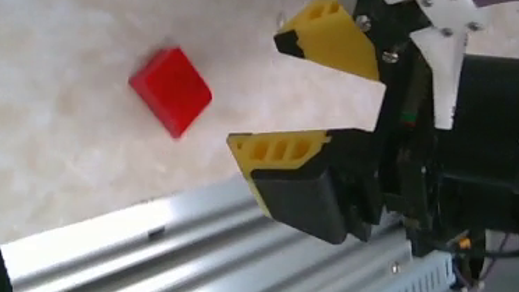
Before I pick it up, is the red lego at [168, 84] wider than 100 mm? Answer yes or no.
No
